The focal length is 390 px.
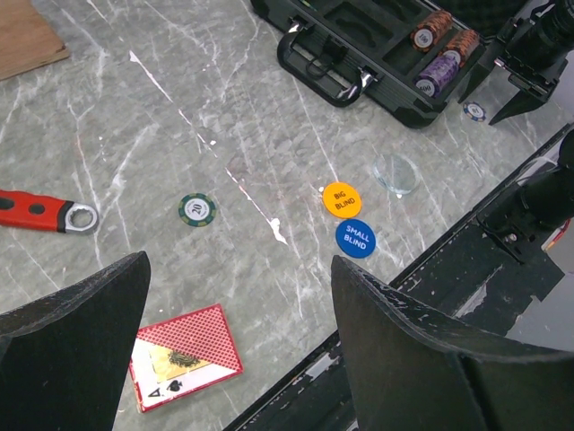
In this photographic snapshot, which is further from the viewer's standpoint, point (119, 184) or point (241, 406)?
point (119, 184)

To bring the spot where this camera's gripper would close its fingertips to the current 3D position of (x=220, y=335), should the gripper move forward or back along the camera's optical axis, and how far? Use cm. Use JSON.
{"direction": "forward", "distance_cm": 19.4}

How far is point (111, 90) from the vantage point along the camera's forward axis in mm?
456

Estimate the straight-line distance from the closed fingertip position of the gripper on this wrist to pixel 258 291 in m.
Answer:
0.25

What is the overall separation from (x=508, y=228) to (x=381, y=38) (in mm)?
319

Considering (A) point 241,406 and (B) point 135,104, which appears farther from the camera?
(B) point 135,104

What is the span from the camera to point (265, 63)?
0.55m

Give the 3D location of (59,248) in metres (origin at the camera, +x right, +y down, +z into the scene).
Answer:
(-0.219, 0.032, 0.354)

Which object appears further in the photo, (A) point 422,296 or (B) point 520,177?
(B) point 520,177

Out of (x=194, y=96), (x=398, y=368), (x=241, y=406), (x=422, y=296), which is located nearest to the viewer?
(x=398, y=368)

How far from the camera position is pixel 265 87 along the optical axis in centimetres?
53.1

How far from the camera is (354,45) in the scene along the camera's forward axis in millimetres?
539

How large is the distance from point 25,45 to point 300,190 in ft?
1.23

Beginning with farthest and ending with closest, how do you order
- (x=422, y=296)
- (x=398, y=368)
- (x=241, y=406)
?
1. (x=422, y=296)
2. (x=241, y=406)
3. (x=398, y=368)

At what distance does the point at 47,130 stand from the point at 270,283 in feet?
0.97

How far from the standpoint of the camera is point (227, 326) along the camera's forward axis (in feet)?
1.14

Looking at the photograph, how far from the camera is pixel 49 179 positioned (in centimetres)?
38.2

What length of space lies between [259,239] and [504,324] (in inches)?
11.64

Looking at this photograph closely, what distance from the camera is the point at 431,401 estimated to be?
6.7cm

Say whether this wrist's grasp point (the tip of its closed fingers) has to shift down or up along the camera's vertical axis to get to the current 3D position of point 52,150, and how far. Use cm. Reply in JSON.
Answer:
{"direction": "up", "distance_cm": 8.9}

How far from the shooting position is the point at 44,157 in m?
0.39

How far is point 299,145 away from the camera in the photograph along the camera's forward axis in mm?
500

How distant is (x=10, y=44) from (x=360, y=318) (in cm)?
52.9

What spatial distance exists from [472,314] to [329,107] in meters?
0.32

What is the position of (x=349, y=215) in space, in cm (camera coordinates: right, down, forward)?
(7.3, 0.0, 46.8)

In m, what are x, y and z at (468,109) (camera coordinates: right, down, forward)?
(0.285, -0.168, 0.635)

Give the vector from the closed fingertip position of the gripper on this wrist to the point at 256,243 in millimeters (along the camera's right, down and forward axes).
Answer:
(-16, 12, 270)
